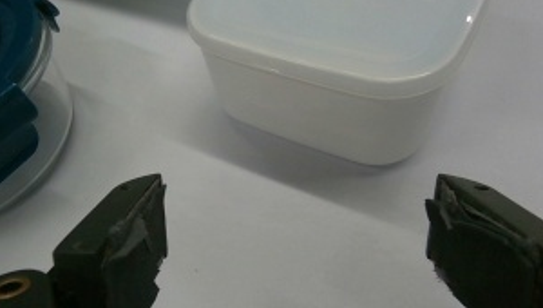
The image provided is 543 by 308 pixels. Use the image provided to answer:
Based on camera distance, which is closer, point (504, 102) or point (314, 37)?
point (314, 37)

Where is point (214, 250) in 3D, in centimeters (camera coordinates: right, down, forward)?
(-2.7, 4.5, 18.2)

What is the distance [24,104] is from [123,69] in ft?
0.361

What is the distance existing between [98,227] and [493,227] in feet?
0.250

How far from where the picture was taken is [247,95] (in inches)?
7.58

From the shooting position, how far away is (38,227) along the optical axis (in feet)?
0.658

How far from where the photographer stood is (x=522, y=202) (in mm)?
180

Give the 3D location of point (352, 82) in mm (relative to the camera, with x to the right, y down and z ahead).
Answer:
(31, -27, 152)

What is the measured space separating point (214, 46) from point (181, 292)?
0.110 m

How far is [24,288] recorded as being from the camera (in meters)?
0.063

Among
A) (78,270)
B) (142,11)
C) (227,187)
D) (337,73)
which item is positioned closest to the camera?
(78,270)

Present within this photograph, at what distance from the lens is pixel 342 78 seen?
153mm

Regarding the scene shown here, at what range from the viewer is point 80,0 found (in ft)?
1.090

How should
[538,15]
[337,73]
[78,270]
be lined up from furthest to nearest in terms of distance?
[538,15] → [337,73] → [78,270]

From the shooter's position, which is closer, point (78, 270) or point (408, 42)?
point (78, 270)

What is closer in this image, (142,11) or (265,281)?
(265,281)

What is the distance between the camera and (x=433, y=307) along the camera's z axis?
0.156 meters

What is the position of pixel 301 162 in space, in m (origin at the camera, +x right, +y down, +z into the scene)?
(0.015, 0.004, 0.206)

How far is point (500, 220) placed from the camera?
0.076 meters

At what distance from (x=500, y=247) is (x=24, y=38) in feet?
0.676

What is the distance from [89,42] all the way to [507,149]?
0.930ft

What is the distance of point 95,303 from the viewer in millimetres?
66
